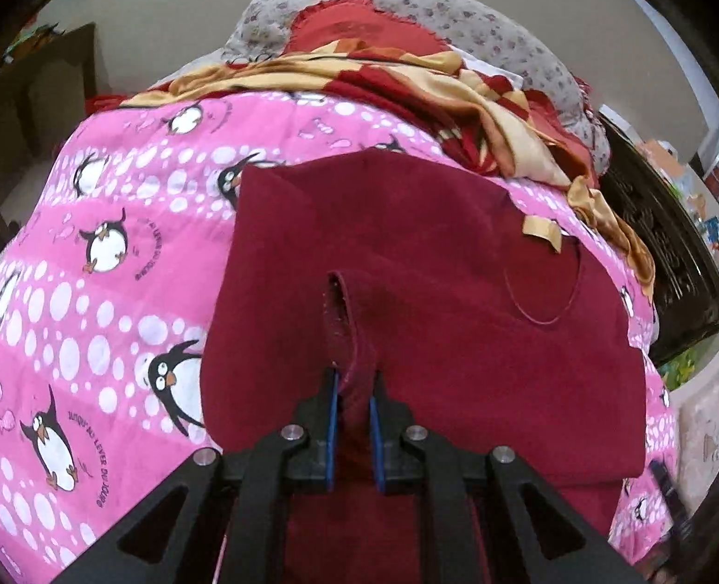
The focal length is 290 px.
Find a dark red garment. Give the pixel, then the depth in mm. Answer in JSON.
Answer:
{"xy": [407, 265], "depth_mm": 184}

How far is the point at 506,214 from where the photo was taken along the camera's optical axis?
0.681ft

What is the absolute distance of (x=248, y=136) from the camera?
0.186 meters

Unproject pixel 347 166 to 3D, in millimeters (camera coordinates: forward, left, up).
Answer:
(176, 8, 83)

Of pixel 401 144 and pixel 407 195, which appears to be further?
pixel 401 144

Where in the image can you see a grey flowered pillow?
[476,28]

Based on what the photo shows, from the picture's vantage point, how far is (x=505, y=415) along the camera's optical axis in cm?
14.4

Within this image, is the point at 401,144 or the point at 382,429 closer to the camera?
the point at 382,429

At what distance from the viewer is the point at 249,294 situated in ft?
0.433

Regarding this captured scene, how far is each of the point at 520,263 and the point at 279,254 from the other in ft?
0.598

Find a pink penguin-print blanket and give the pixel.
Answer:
(81,265)

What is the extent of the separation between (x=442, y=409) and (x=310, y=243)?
11.5 cm

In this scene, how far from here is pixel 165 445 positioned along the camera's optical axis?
0.107 m

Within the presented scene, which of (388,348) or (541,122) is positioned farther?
(541,122)

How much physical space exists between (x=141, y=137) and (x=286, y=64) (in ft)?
0.555

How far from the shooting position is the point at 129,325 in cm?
12.3

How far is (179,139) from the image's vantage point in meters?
0.175

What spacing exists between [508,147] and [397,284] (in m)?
0.208

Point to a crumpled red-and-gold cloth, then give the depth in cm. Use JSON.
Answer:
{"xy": [407, 84], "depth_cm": 26.5}

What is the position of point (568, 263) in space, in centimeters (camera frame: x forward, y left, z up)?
(20.9, -19.2, 2.8)

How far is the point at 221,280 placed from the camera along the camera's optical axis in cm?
15.8
